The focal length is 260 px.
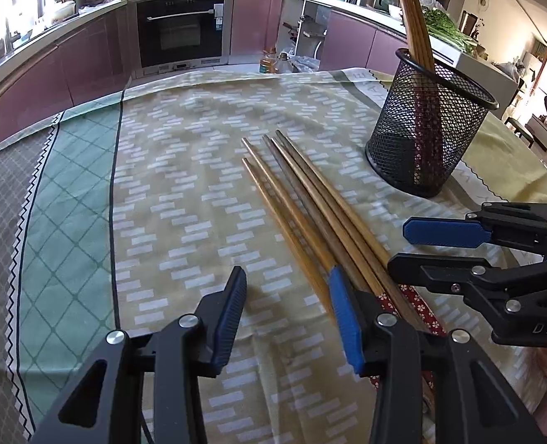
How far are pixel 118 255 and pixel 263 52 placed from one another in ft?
8.189

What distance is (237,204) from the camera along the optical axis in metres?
0.162

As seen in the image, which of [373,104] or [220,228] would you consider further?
[373,104]

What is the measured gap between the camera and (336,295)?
0.106 m

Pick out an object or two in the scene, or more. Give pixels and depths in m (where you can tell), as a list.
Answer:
- black mesh holder (430, 138)
- patterned tablecloth (170, 188): 0.163 m

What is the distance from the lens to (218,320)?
0.082m

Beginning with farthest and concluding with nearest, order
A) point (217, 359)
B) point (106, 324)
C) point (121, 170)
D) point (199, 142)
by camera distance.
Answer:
point (199, 142)
point (121, 170)
point (106, 324)
point (217, 359)

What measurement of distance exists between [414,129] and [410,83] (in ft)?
0.110

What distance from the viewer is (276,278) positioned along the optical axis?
0.134 m

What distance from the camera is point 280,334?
0.382 ft

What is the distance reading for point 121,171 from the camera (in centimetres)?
16.7

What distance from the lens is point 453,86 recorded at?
10.8 cm

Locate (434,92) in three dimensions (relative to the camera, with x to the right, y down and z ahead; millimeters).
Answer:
(102, -82, 122)

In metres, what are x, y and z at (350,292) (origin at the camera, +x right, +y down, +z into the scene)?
(0.030, 0.028, 0.095)

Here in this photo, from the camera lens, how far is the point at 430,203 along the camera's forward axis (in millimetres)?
178

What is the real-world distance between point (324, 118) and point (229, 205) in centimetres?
14.2

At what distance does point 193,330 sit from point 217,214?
91mm

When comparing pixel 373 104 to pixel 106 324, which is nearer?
pixel 106 324
